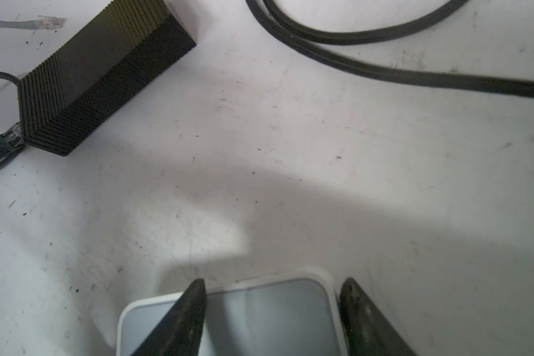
Q: Cutting the photo along a vertical line between the switch at (267, 322) and the ribbed black power brick at (102, 67), which half, left or right, would the switch at (267, 322) end up in?
A: right
Q: Picture this frame reflected across its vertical center line. On which side of the ribbed black power brick at (102, 67), right or left, does the switch at (267, 322) land?
A: left
Q: A laser rangefinder at the camera fires one pulse that strikes both the ribbed black power brick at (102, 67) and the switch at (267, 322). Does the reflection off the ribbed black power brick at (102, 67) come back earlier?
A: no
